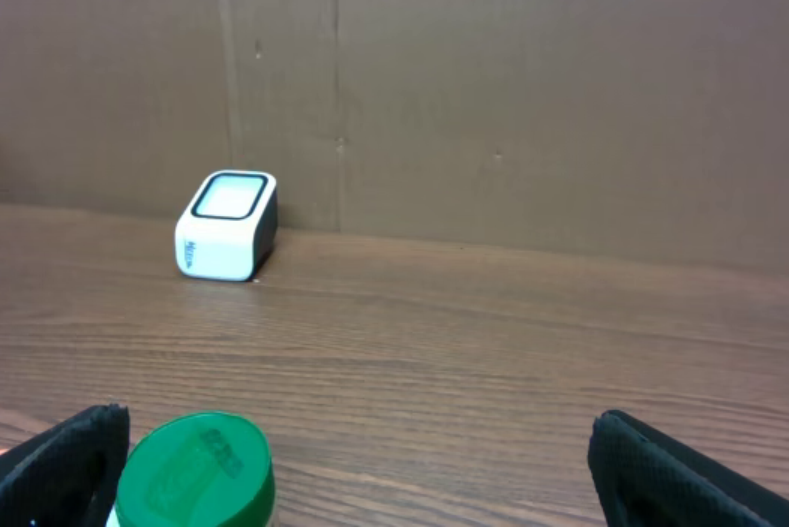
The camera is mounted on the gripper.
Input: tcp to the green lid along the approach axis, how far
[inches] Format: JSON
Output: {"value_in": 2.9}
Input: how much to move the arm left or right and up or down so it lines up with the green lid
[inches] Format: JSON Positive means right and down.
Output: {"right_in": -2.7, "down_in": 4.0}
